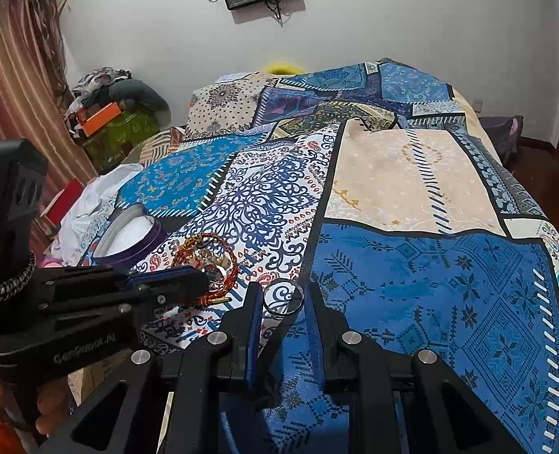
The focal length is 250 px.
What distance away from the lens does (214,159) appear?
389 millimetres

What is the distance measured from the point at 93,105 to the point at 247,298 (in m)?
1.799

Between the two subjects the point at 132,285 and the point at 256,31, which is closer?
the point at 132,285

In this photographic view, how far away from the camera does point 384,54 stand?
3.481ft

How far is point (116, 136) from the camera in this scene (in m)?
1.289

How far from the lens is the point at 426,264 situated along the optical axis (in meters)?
0.140

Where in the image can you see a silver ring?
(283, 296)

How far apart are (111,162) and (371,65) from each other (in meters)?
1.697

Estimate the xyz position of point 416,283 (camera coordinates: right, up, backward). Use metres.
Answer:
(0.080, -0.033, -0.128)

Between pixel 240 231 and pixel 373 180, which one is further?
pixel 373 180

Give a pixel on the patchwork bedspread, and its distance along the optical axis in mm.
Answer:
[429,277], 129 mm

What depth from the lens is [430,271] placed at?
13.4 cm

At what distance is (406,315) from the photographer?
0.111 metres

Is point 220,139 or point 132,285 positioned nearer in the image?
point 132,285

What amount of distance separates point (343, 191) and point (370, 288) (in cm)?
10.6

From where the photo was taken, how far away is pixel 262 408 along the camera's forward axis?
83 mm

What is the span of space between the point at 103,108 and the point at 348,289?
1.722 m

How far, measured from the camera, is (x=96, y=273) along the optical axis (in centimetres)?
13.5

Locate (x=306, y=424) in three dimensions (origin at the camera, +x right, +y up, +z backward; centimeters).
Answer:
(1.1, -7.9, -7.7)
